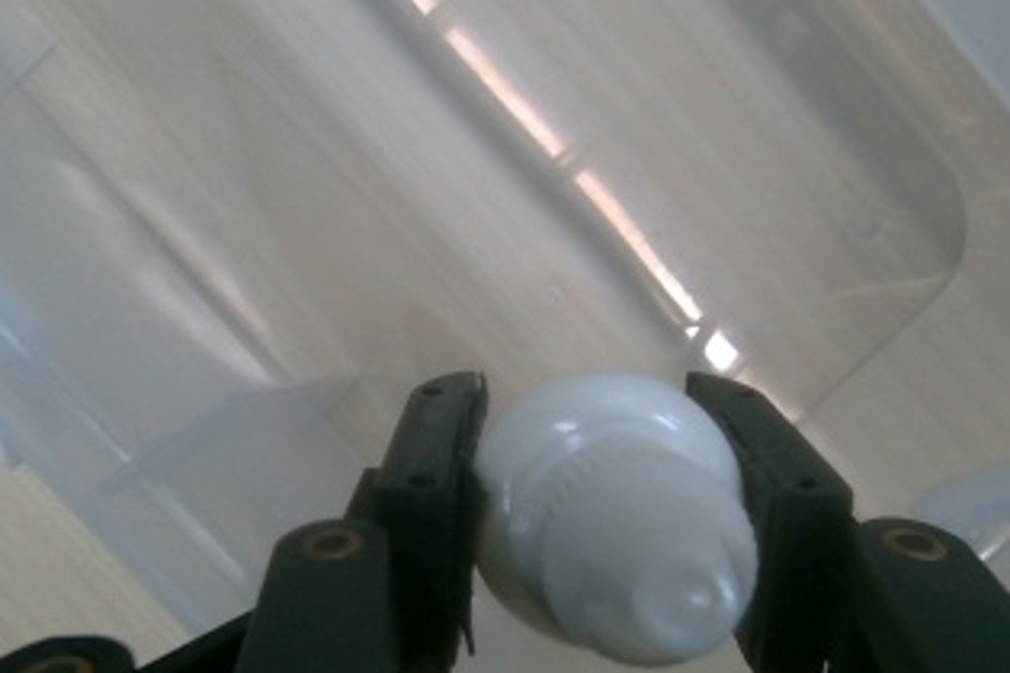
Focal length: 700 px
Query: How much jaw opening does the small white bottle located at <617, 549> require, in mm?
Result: 29 mm
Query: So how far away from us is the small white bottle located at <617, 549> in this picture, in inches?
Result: 2.7 in
